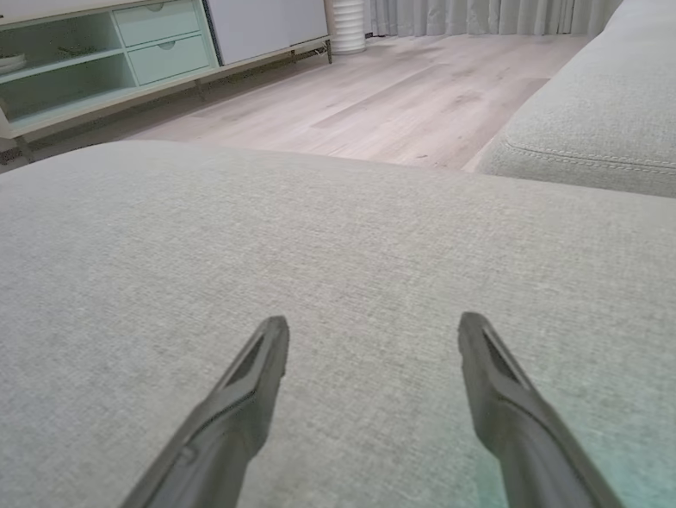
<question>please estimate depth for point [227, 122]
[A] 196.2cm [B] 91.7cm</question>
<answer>A</answer>
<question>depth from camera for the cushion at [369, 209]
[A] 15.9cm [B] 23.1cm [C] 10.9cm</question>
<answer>B</answer>
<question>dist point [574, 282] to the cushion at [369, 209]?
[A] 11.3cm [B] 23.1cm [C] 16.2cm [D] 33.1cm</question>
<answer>A</answer>
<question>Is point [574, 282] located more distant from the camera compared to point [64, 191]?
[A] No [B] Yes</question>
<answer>A</answer>
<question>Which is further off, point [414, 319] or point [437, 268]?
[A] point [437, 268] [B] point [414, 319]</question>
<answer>A</answer>
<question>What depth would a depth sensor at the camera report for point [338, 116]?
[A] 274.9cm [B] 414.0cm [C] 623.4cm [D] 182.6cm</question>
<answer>D</answer>
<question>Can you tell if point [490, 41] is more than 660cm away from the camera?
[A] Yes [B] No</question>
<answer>B</answer>
